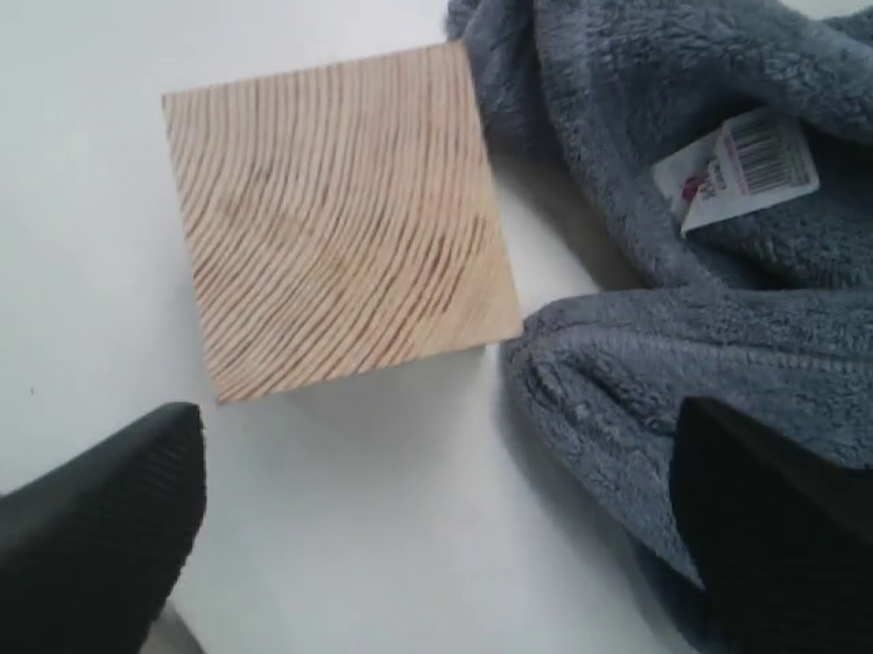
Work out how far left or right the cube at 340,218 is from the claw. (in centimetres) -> left 2.5
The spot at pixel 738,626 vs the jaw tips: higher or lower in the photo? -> lower
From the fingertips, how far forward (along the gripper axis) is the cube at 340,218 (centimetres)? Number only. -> 6.6
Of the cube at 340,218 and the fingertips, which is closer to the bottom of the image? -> the fingertips
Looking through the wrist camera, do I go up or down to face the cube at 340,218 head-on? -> up
